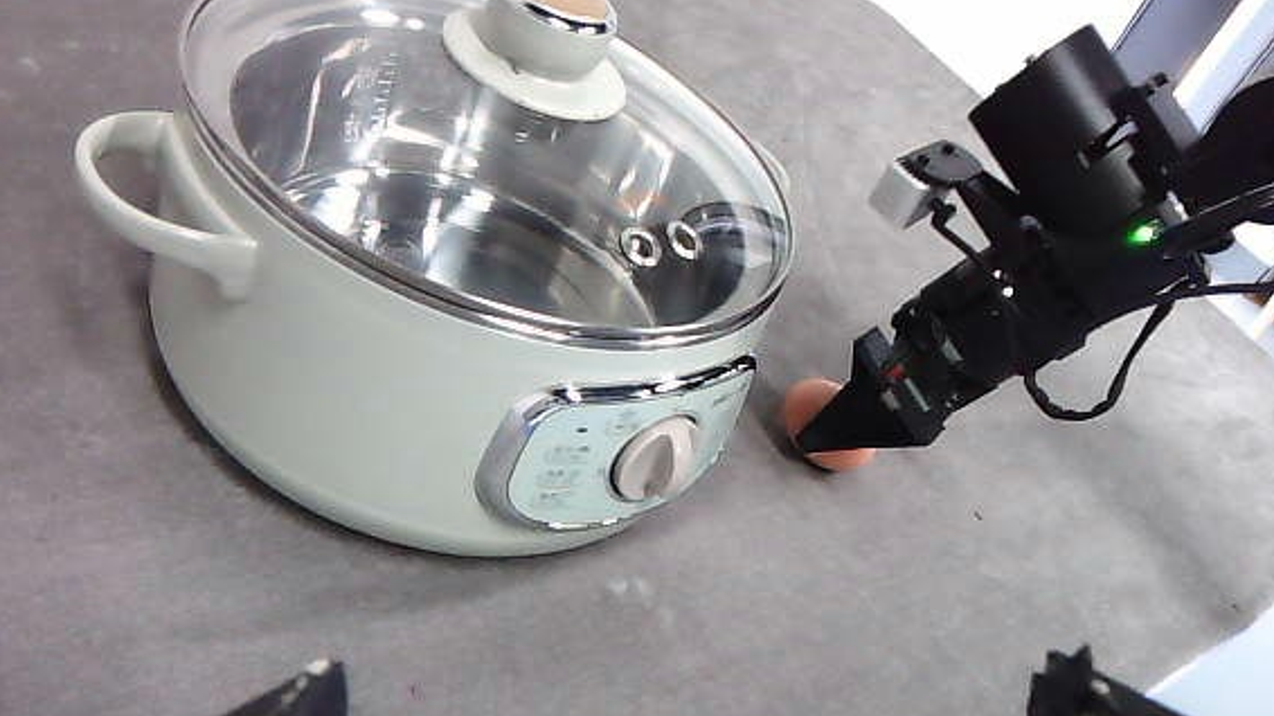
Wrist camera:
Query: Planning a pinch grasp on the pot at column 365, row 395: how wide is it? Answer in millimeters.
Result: 244 mm
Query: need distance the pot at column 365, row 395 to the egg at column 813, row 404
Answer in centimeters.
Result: 27.0 cm
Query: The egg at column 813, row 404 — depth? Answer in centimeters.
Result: 55.0 cm
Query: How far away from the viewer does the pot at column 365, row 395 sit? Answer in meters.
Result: 0.345 m
